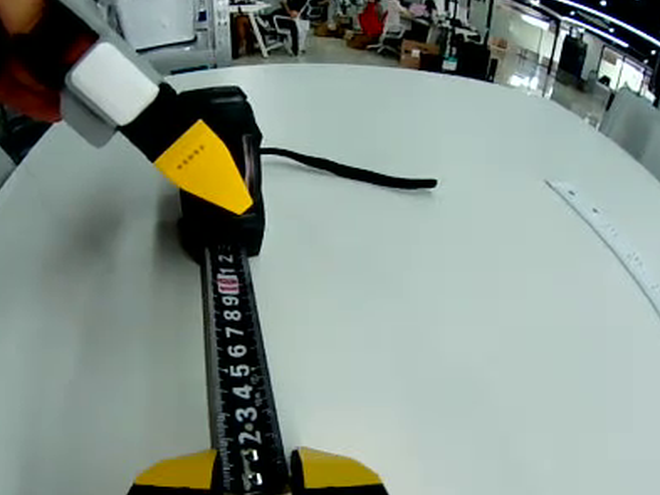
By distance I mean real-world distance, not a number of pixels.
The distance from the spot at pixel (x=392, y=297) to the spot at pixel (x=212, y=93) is 15.3 centimetres.
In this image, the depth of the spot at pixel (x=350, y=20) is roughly 479.2 centimetres.
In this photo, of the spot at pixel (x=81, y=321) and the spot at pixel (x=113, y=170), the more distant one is the spot at pixel (x=113, y=170).
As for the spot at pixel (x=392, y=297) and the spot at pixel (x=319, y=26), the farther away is the spot at pixel (x=319, y=26).
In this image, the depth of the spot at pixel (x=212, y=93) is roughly 18.2 centimetres.
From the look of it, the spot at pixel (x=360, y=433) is 13.2 centimetres from the camera.
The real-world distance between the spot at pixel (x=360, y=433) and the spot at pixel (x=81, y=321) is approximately 15.2 centimetres.
